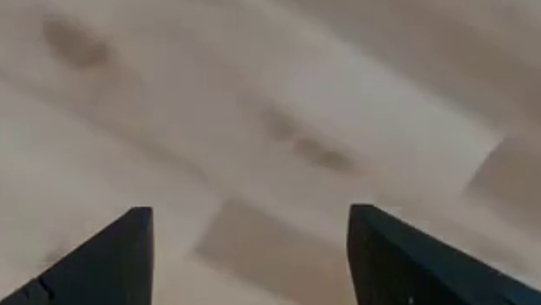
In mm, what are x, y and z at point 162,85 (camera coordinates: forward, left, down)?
(258, 51, -32)

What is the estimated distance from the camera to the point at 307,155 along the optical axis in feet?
0.91

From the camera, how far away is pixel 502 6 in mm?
264

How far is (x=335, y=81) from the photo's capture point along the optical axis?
0.875 feet

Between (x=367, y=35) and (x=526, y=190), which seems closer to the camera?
(x=367, y=35)

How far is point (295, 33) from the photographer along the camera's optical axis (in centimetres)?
25.8

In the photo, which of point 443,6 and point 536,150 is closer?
point 443,6

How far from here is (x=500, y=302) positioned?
0.07 metres

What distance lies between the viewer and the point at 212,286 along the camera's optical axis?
0.963 ft

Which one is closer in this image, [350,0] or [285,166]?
[350,0]

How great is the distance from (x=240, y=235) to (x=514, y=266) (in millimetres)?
143

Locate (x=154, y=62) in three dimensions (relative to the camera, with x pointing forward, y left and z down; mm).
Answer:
(255, 54, -42)

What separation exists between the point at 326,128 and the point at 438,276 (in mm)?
197

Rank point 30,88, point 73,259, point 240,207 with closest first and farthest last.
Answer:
1. point 73,259
2. point 30,88
3. point 240,207

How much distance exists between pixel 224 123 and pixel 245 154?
19 millimetres

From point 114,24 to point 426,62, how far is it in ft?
0.48

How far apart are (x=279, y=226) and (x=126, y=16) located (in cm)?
12.7

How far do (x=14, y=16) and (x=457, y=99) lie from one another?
8.26 inches

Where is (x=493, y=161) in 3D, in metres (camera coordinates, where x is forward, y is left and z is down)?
(0.288, -0.108, 0.004)

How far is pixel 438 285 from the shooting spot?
76 millimetres

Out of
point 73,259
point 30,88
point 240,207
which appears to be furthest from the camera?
point 240,207

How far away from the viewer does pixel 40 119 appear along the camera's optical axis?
257 millimetres

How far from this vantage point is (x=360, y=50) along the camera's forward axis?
26.3cm
